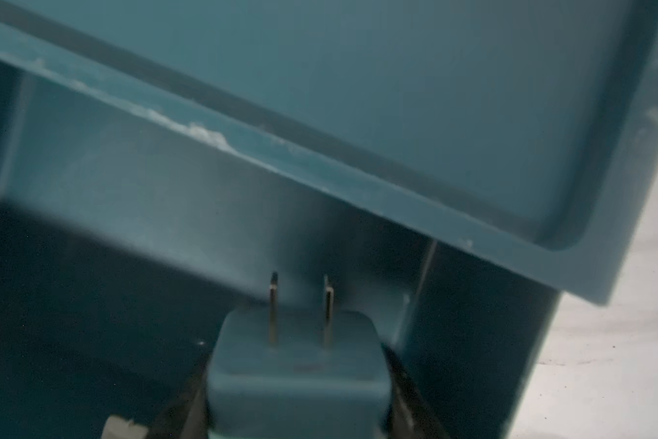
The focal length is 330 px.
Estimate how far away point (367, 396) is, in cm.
7.0
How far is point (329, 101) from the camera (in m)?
0.067
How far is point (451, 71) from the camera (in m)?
0.068
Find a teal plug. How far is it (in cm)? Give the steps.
Location: (297, 382)
Edges: (207, 374), (389, 374)
Apparent size = 389 − 207 = 182 px
Actual size ≈ 4.0 cm
Distance = focal length × actual size ÷ apparent size = 330 × 4.0 ÷ 182 = 7.3 cm
